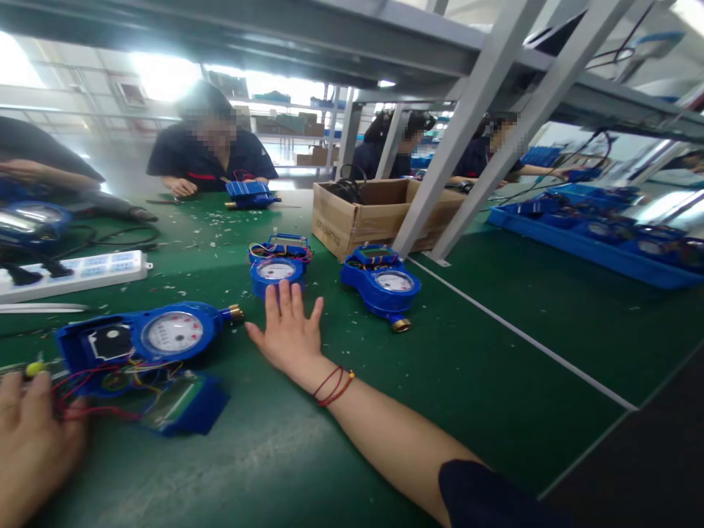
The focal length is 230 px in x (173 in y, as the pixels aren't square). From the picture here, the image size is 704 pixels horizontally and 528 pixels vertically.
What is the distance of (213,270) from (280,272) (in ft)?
0.67

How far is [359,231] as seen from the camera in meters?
0.48

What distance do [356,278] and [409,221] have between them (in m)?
0.20

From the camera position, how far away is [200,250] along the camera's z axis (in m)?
0.52

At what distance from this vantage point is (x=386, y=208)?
454 mm

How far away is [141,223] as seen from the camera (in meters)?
0.56

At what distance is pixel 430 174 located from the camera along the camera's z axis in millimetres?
403

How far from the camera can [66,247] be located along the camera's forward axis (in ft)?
1.43

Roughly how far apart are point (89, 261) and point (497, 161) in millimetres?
821

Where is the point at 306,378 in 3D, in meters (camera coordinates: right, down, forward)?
(-0.055, 0.181, 0.267)

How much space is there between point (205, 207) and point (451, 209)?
788mm

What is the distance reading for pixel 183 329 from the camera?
0.837 ft

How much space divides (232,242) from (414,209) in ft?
1.50

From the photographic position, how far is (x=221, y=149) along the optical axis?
81.4 cm

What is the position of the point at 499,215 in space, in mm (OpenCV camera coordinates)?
(547, -240, 921)

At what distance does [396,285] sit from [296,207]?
667 mm

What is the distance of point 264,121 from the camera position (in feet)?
11.14

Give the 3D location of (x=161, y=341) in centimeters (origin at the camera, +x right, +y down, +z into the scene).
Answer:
(-22.6, 12.3, 24.5)
